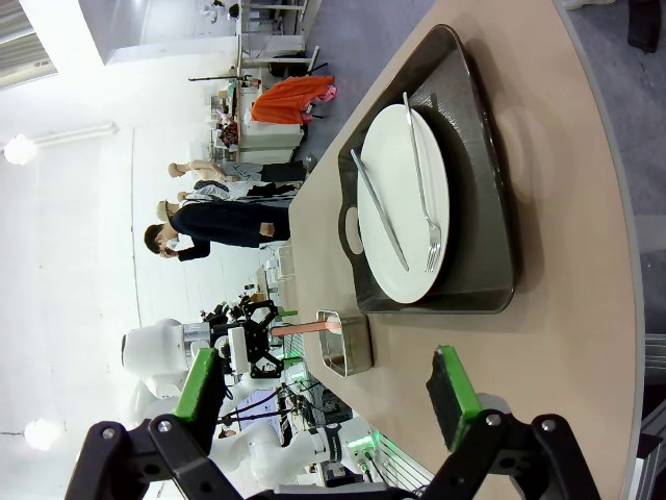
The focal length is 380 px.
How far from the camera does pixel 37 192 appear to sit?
3.624m

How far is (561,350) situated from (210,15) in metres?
4.732

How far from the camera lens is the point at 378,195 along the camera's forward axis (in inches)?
21.86

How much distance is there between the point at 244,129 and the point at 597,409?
4064mm

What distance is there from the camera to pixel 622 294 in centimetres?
20.8

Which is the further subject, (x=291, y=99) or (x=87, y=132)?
(x=87, y=132)

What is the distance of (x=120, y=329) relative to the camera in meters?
4.019

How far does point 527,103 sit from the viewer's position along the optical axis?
0.277 metres

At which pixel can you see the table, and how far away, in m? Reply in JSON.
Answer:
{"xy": [583, 261], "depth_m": 0.243}

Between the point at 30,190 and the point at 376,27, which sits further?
the point at 30,190

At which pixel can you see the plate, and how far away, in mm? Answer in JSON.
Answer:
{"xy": [401, 199], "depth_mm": 491}

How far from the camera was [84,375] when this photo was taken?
150.21 inches

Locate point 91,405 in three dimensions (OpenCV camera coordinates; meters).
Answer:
(-3.089, 1.873, 3.824)

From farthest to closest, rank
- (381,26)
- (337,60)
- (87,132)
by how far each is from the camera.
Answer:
1. (87,132)
2. (337,60)
3. (381,26)

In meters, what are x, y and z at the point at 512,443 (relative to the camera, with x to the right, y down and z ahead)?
(0.047, 0.049, 0.084)

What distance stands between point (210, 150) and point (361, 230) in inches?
171.36

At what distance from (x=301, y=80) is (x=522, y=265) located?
3255mm

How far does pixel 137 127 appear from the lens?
4.119 metres

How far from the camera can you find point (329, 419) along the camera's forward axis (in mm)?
2154
